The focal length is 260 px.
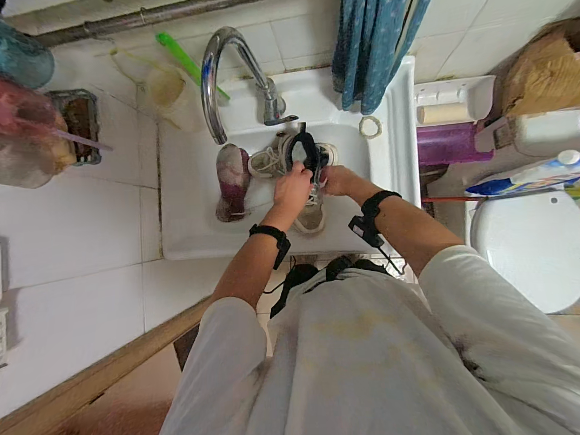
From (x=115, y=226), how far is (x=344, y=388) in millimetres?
567

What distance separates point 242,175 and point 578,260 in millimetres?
1123

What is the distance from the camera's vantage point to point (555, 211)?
2.850 ft

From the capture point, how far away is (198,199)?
2.428 ft

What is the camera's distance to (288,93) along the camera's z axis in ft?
2.33

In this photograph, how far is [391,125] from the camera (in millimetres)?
660

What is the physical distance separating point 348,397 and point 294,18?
63.0 cm

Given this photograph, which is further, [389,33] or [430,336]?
[389,33]

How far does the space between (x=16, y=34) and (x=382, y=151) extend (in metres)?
0.70

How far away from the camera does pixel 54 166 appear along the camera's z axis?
39.9 centimetres

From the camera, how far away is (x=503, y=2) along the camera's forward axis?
483 millimetres

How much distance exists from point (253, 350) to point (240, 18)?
577mm

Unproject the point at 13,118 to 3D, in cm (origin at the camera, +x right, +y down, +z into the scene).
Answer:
(-36.8, -13.1, 34.2)

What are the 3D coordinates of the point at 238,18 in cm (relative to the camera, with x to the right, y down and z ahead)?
(-9.9, -38.1, 49.0)

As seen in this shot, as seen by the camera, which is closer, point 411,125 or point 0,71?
point 0,71

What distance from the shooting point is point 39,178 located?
14.65 inches

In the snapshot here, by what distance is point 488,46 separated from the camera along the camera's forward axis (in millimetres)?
587

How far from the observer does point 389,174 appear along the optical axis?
665 millimetres

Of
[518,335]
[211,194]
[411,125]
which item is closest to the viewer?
[518,335]

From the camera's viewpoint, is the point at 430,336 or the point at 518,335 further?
the point at 430,336

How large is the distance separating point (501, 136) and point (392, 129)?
346mm

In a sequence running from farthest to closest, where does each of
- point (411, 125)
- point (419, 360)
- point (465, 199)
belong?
point (465, 199)
point (411, 125)
point (419, 360)

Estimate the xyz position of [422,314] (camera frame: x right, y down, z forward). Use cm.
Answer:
(16.8, 12.3, 32.7)
